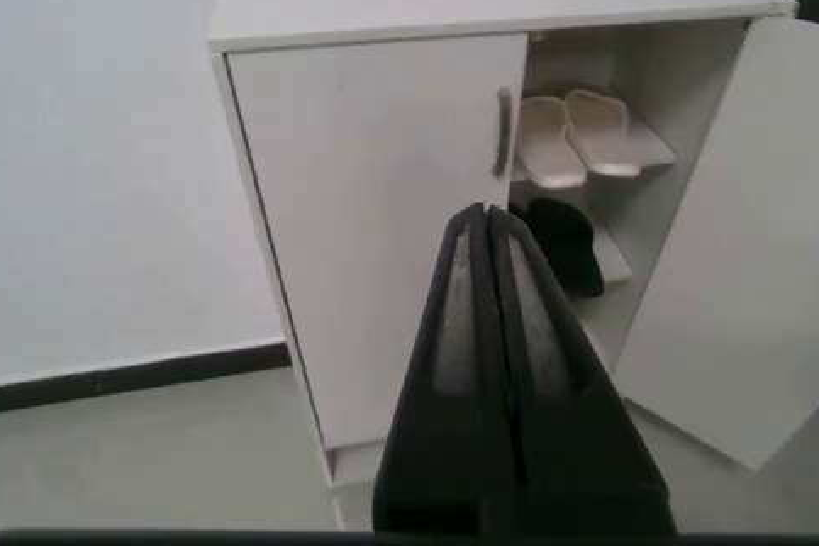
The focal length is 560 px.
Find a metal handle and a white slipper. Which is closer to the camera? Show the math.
Metal handle: at (504, 90), depth ≈ 51.7 cm
White slipper: at (599, 119), depth ≈ 74.7 cm
Compare the depths: 51.7 < 74.7
Answer: metal handle
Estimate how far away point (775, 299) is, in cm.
69.5
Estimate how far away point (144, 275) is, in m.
0.94
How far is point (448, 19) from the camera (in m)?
0.46
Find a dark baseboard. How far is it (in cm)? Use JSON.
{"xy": [177, 370], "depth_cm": 110.1}
